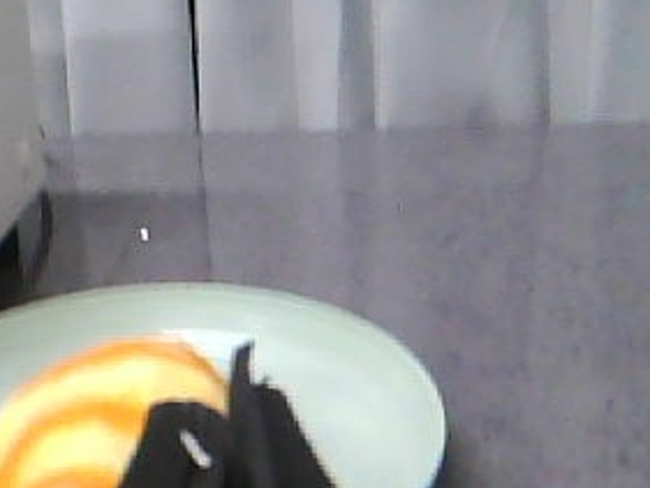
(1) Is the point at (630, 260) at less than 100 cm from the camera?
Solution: yes
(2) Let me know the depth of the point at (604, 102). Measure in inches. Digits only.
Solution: 30.0
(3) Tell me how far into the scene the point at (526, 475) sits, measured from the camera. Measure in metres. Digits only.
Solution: 0.387
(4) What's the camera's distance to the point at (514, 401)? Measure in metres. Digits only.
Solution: 0.432
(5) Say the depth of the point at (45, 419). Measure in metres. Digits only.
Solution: 0.308
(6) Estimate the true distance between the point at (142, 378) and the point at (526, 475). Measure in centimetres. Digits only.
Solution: 14.0
